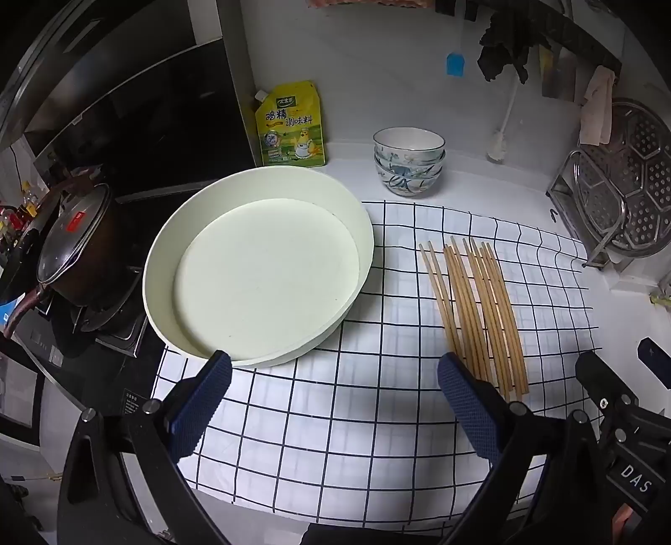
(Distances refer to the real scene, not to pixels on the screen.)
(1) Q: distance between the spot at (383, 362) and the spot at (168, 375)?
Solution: 26.9 centimetres.
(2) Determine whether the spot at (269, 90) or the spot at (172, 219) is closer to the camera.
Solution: The spot at (172, 219).
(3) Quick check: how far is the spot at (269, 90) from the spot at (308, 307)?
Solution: 40.6 centimetres.
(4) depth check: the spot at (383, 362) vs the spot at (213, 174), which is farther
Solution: The spot at (213, 174).
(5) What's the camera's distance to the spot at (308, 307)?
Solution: 29.0 centimetres.
